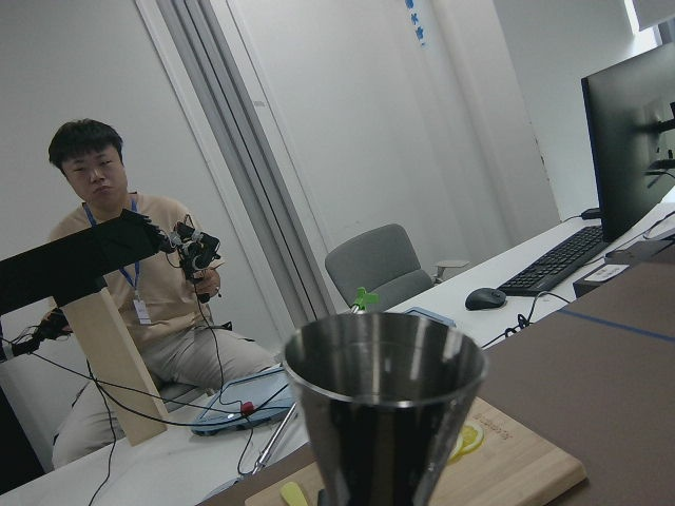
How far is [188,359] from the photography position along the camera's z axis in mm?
1583

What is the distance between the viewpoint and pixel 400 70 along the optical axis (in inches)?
111.11

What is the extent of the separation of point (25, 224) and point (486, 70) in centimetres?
231.4

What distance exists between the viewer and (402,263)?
2255 mm

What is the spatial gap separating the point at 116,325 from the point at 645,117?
1.288 meters

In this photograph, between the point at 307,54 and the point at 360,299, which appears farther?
the point at 307,54

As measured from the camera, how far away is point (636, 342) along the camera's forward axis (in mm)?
667

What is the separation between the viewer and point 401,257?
2.254 m

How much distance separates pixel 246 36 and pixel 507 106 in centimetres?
137.5

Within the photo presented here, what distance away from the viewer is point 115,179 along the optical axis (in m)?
1.603

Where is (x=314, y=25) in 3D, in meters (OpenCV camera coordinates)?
(-0.126, -1.245, 2.652)

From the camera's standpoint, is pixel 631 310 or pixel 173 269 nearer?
pixel 631 310

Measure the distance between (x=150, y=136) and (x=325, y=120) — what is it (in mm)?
916

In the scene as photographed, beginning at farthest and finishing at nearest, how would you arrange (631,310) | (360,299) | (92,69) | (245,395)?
(92,69) > (360,299) > (245,395) > (631,310)

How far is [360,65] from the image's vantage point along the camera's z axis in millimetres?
2748

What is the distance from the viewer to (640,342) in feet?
2.179

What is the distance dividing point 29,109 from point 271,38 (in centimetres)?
122.0

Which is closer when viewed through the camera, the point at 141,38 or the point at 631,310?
the point at 631,310

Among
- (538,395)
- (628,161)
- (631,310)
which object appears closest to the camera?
(538,395)

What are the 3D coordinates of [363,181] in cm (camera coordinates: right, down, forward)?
(14.4, -42.2, 279.7)

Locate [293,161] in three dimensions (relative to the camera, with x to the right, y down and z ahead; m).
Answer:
(-0.240, -0.509, 2.654)

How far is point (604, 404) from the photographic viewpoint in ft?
1.874

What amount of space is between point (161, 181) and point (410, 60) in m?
1.518
